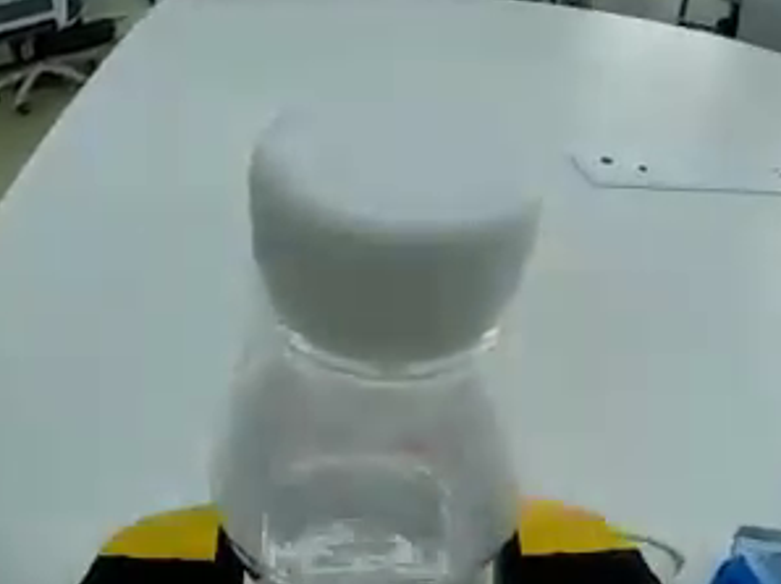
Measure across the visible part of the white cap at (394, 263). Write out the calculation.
Physical span ≈ 2.8 cm
Edges: (394, 108), (394, 362)
Span in pixels = 362 − 108 = 254 px
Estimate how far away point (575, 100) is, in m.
0.526
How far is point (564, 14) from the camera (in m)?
0.841
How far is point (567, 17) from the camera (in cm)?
82.0
